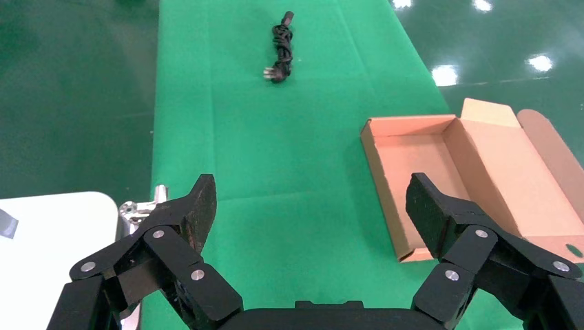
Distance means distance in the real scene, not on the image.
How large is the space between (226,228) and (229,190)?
0.062 metres

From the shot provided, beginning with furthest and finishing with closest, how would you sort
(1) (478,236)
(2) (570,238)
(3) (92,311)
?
(2) (570,238), (1) (478,236), (3) (92,311)

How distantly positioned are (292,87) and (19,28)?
57.8cm

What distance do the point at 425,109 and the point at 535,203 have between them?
250 millimetres

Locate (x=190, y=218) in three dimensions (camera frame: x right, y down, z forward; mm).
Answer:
(-38, 18, 111)

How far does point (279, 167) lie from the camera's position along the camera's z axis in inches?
19.83

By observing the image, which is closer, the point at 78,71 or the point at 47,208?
the point at 47,208

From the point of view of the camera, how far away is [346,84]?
60.9 cm

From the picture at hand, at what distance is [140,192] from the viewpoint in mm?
467

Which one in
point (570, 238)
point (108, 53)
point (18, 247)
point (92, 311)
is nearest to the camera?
point (92, 311)

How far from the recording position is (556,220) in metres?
0.502

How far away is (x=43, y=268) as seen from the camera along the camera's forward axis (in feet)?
1.288

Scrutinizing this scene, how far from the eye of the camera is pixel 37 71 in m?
0.564

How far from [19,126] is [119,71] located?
0.622 ft

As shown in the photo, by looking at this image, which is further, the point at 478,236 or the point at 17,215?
the point at 17,215

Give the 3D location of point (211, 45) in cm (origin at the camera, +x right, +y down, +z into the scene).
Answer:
(-17.2, -25.7, 62.1)

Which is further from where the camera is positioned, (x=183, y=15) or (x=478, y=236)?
(x=183, y=15)

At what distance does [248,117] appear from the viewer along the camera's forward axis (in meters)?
0.545

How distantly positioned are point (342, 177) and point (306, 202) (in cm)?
7.9

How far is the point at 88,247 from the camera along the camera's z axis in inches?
16.17

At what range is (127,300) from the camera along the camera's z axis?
0.094 m

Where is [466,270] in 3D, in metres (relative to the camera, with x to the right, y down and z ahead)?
(0.047, 0.028, 0.081)

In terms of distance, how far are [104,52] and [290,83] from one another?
384 millimetres
